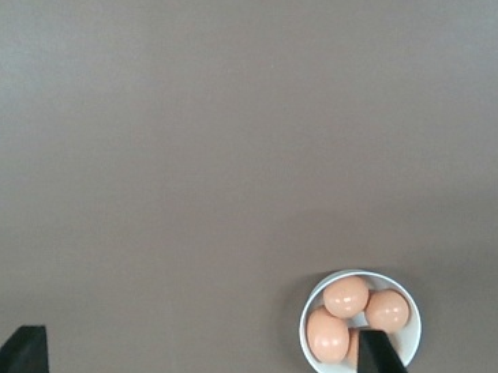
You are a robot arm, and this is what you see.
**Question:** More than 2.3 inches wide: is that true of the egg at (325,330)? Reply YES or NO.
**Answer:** NO

